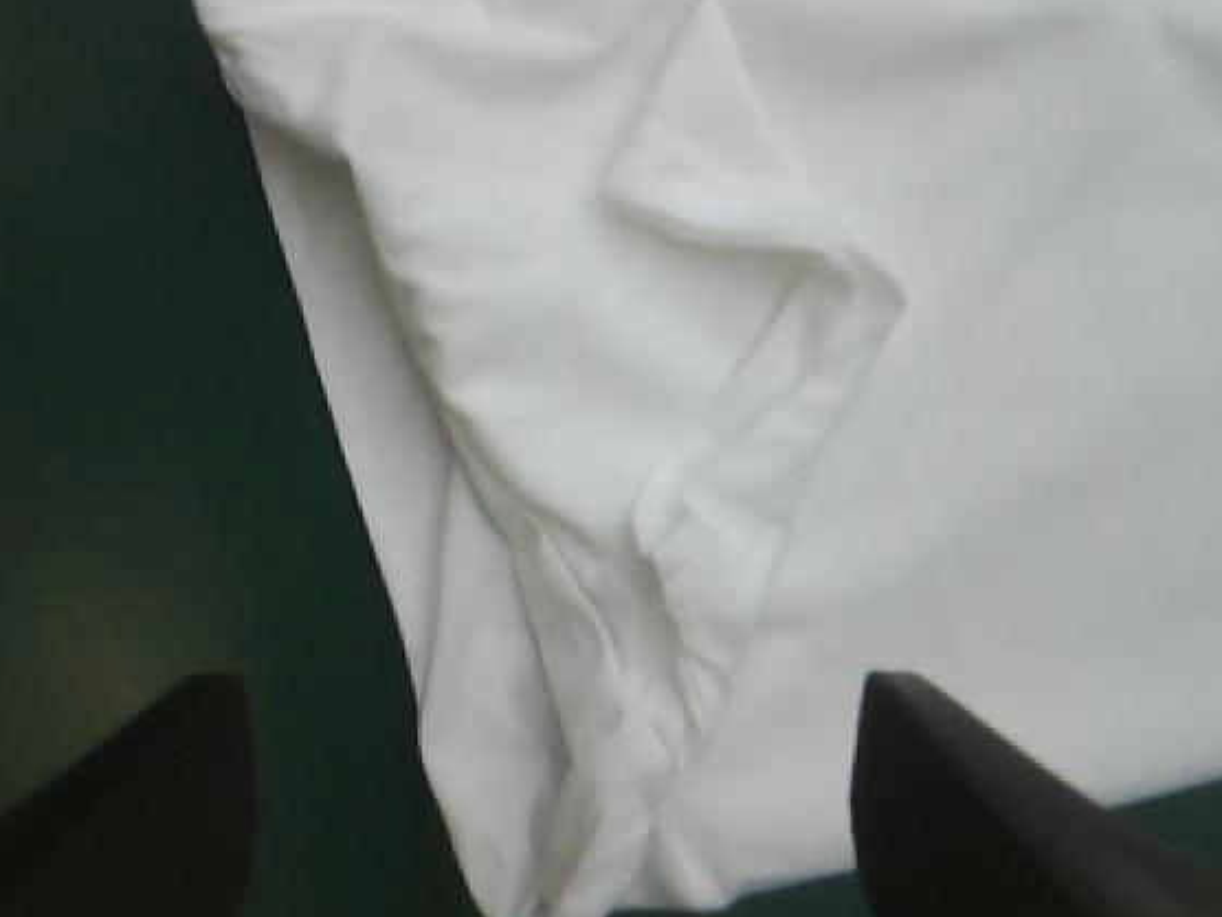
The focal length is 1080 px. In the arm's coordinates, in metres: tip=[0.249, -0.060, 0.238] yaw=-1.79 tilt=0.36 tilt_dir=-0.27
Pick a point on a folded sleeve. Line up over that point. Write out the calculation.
Folded sleeve: at (737, 493)
Spot straight below the gripper: (546, 583)
Offset right in the image ≈ 0.052 m
Offset up in the image ≈ 0.022 m
Image right, in the arm's axes = (cos(yaw), sin(yaw)) = (cos(-1.79), sin(-1.79)) = (-0.217, -0.976)
Image up, in the arm's axes = (-sin(yaw), cos(yaw)) = (0.976, -0.217)
Move = offset right * image right + offset up * image up = 0.052 * (-0.217, -0.976) + 0.022 * (0.976, -0.217) = (0.010, -0.056) m
Target = tip + move = (0.249, -0.060) + (0.010, -0.056) = (0.259, -0.116) m
Distance to move = sqrt(0.010^2 + (-0.056)^2) = 0.057 m
Lined up before the move (within 0.02 m)? 0.057 >= 0.02, so no
